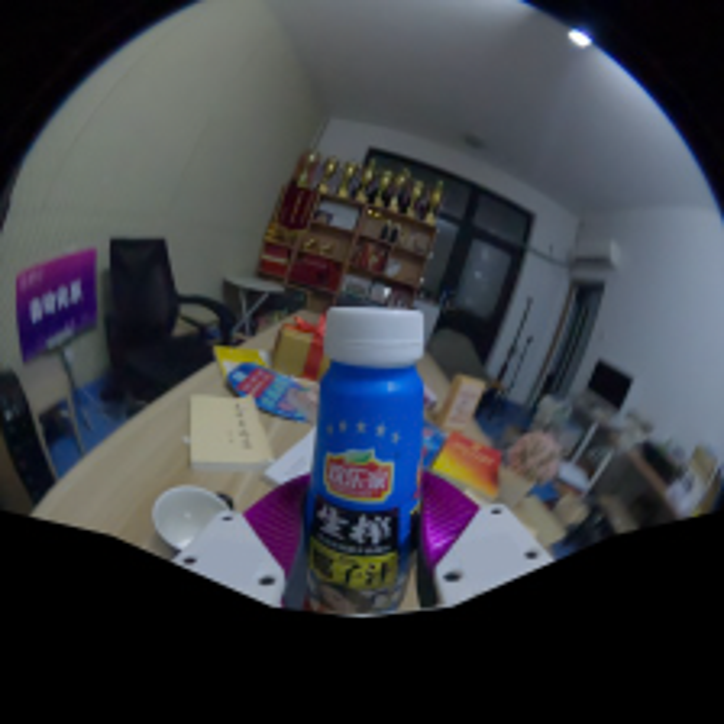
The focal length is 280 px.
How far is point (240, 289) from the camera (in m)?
2.396
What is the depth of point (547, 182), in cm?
251.2
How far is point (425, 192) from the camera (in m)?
2.977
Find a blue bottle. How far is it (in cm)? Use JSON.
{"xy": [363, 502], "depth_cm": 8.7}
